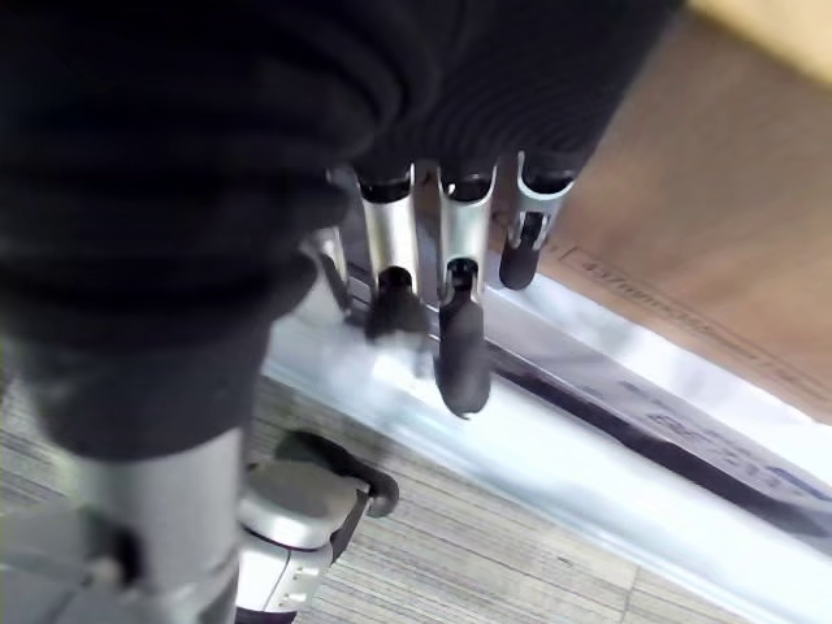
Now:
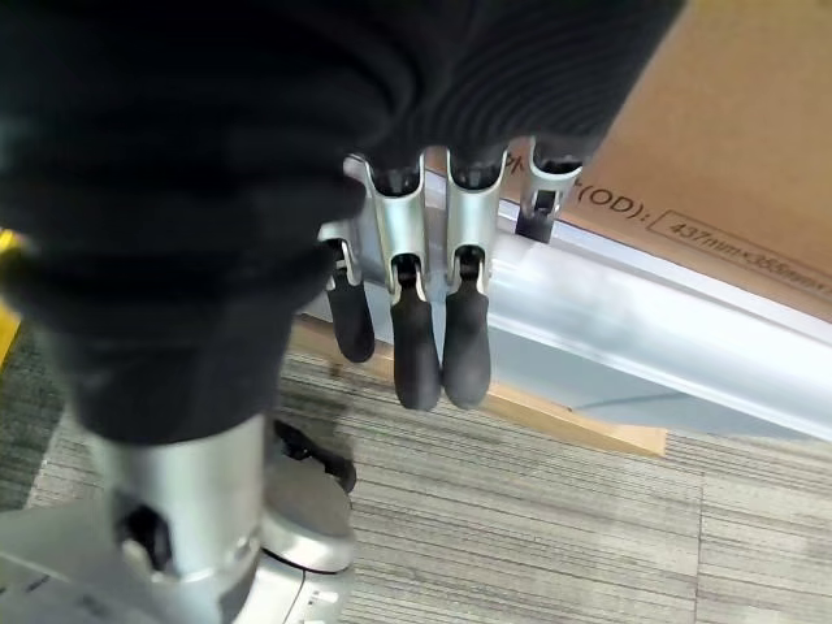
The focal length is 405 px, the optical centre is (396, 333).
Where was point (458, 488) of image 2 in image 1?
[408, 464]
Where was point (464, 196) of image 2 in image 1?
on the gripper
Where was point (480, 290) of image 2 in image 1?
moved
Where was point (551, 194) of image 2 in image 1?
on the gripper
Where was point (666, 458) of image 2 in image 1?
hidden
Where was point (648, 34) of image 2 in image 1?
on the gripper
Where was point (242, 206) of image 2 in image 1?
on the gripper
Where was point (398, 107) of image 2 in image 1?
on the gripper
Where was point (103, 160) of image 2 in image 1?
on the gripper
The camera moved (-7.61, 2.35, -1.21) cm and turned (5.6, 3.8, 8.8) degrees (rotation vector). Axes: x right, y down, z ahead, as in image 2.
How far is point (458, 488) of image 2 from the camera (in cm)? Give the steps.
Match in image 1: (408, 464)
Lens distortion: small
Without the rotation = (408, 464) rotated by (-5.6, -3.8, -8.8) degrees = (405, 507)
Shift in x = 405 - 458 = -53 px
Pixels from centre = 405 - 396 = 9 px
Depth = (focal length * move right - pixels from centre * move ahead) / shift = (405 * (-7.61) - 9 * (-1.21)) / (-53) = (-3082.05 - (-10.89)) / (-53) = -3071.16 / (-53) = 57.9 cm
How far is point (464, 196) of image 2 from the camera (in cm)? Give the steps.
Match in image 1: it moves with the camera, so can't triangulate
Depth: about 10.8 cm
